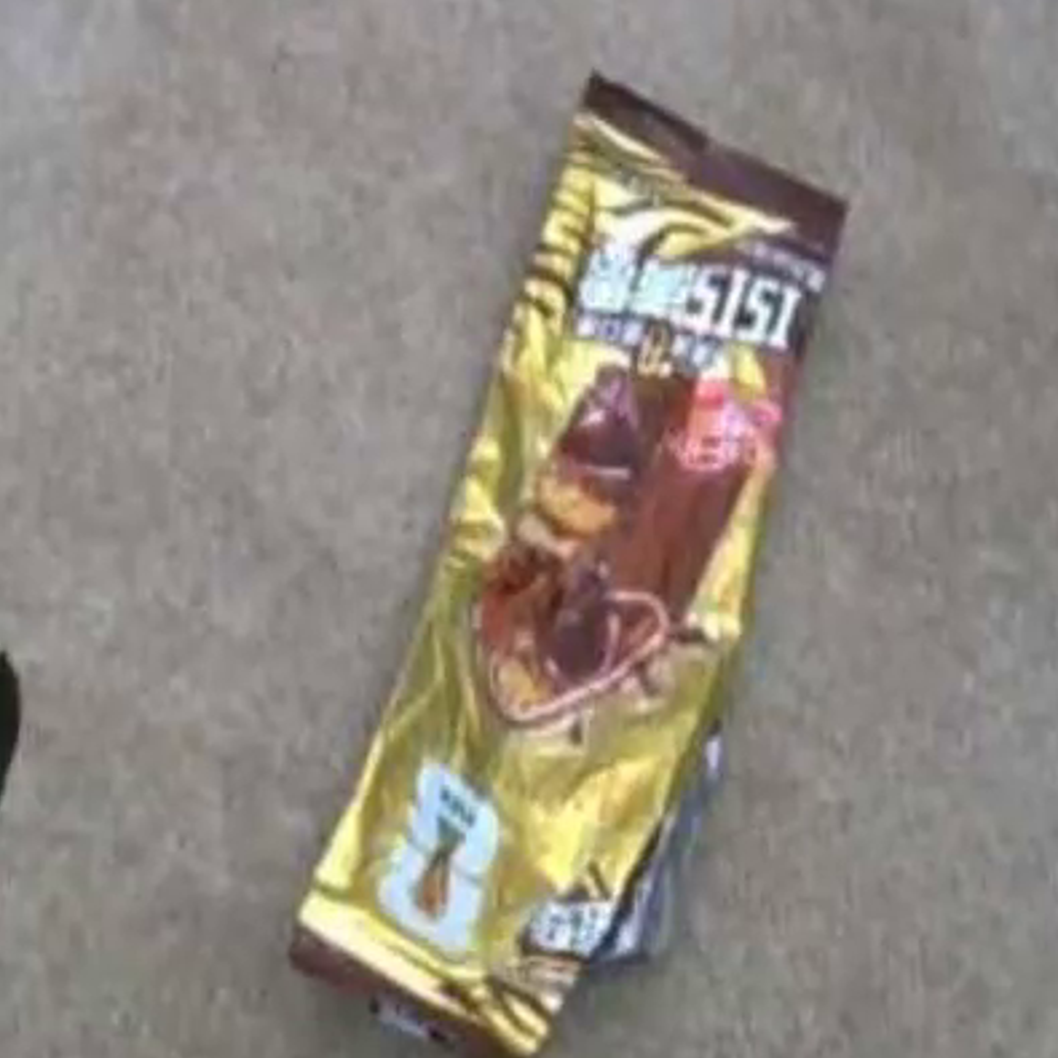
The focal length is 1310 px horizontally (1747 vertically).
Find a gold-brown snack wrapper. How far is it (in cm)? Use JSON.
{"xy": [563, 689], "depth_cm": 29.6}
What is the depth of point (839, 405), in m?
0.347
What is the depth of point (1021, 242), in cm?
37.7
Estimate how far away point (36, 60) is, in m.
0.373
